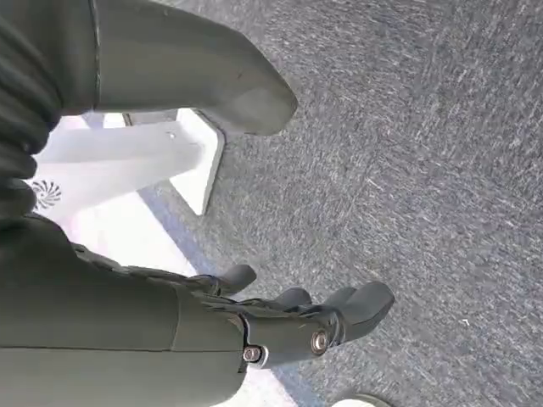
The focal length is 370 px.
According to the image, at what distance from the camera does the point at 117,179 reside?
45.30 inches

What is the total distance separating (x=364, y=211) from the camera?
0.882 m

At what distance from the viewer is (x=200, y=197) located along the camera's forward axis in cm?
140.4

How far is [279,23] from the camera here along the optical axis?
1.001 meters

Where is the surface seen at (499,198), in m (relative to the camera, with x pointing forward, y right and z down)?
(0.658, 0.424, -0.009)

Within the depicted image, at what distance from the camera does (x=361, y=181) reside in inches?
34.53

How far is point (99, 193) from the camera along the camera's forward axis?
3.723 feet

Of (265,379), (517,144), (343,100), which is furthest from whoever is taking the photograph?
(265,379)

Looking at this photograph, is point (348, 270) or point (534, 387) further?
point (348, 270)

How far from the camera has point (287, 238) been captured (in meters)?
1.094

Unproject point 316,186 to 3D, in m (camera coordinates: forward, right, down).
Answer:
(0.986, 0.121, -0.047)

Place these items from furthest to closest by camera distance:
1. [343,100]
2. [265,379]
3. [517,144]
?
1. [265,379]
2. [343,100]
3. [517,144]

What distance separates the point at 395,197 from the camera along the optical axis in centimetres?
81.3

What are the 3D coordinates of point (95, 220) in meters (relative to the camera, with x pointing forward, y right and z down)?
(2.325, -1.086, 0.103)

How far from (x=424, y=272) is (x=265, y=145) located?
581 mm

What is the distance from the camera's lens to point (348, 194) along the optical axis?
2.987 feet

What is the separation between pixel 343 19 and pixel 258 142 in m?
0.431

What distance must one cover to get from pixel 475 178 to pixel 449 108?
0.146 m

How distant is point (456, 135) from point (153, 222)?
141.5 centimetres

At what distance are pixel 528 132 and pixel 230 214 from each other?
3.012 ft

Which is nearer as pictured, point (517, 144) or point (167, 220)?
point (517, 144)

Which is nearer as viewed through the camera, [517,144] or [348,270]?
[517,144]

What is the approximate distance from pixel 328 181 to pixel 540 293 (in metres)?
0.515
